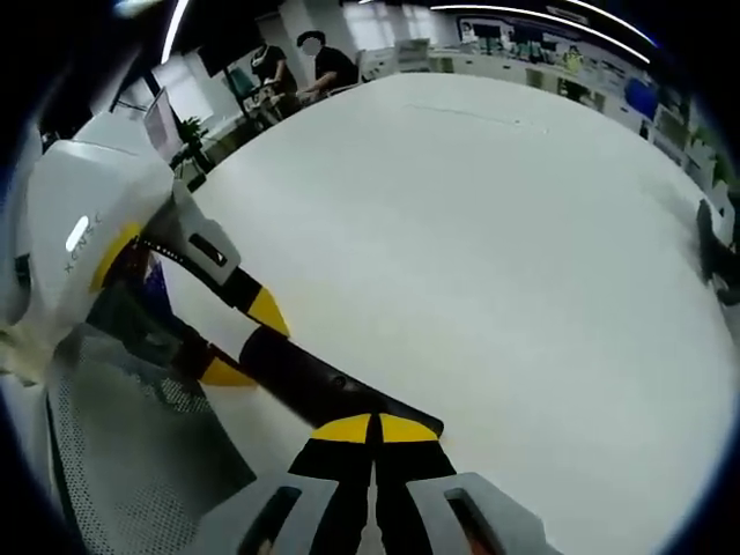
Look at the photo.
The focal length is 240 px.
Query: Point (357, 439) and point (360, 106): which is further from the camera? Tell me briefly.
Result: Probably point (360, 106).
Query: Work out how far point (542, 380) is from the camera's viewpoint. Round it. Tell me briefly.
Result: Roughly 0.12 m.
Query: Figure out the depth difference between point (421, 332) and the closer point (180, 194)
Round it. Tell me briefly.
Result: 0.07 m more distance.
